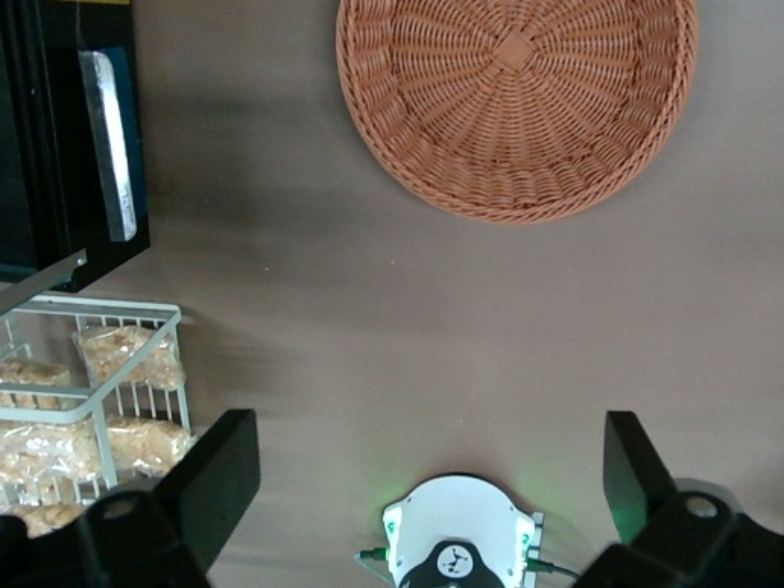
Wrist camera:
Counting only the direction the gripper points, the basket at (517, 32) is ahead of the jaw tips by 38.0 cm.
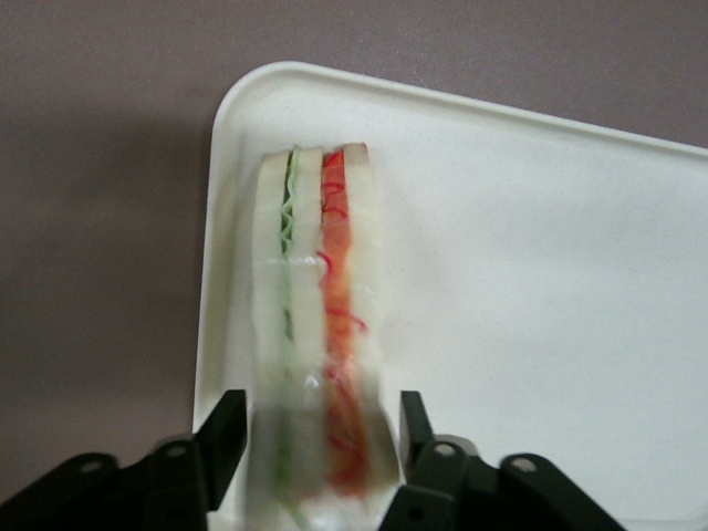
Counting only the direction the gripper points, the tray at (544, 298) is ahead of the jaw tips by 7.9 cm.
